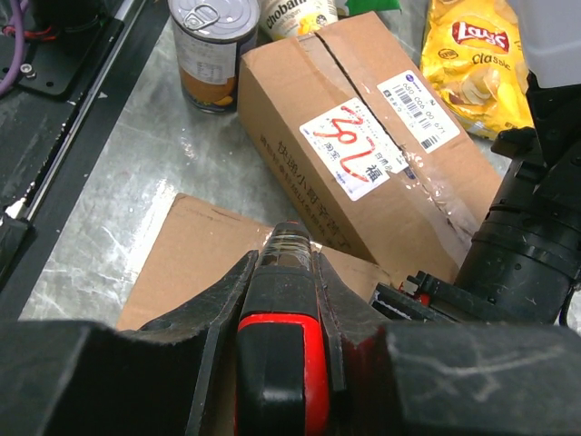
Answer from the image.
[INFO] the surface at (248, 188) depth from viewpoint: 364 millimetres
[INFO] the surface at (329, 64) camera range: 311 millimetres
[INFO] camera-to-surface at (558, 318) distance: 207 millimetres
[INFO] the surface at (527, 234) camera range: 202 millimetres
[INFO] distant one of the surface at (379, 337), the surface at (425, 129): The surface at (425, 129)
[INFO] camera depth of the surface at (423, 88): 326 millimetres
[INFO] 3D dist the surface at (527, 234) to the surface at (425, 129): 141 millimetres
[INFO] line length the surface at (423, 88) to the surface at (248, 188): 192 millimetres
